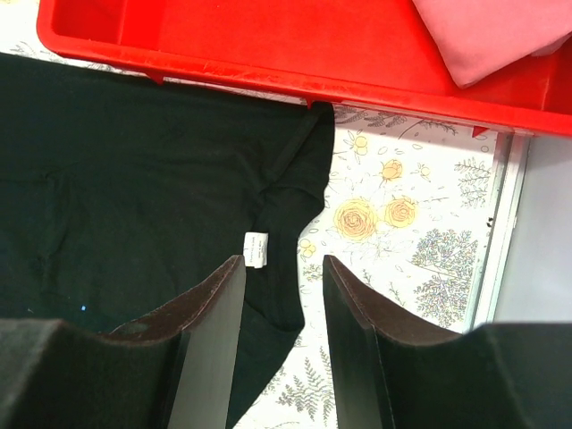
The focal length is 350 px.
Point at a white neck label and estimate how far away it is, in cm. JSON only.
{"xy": [256, 249], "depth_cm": 31.8}
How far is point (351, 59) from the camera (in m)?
0.32
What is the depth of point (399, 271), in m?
0.32
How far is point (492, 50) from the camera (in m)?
0.27
